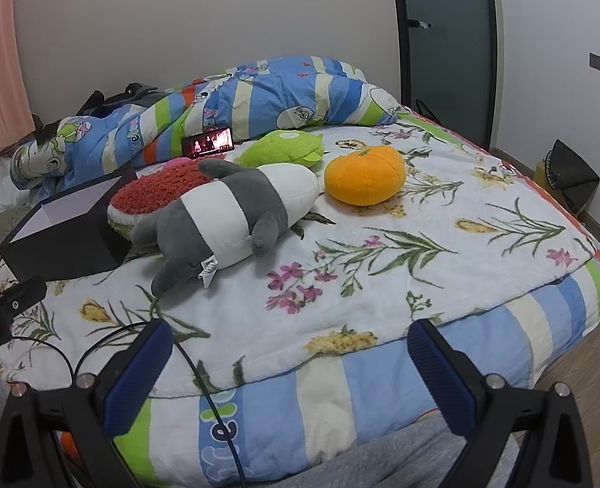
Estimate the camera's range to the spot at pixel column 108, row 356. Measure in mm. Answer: The spot at pixel column 108, row 356 sits about 272 millimeters away.
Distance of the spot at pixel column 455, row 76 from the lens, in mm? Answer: Depth: 1365 millimeters.
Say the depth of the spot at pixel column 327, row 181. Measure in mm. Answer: About 455 millimeters from the camera.
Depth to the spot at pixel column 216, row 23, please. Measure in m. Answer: 0.999 meters.
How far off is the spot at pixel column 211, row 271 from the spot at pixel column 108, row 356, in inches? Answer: 7.2 inches or so.
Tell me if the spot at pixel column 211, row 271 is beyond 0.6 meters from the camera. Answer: No
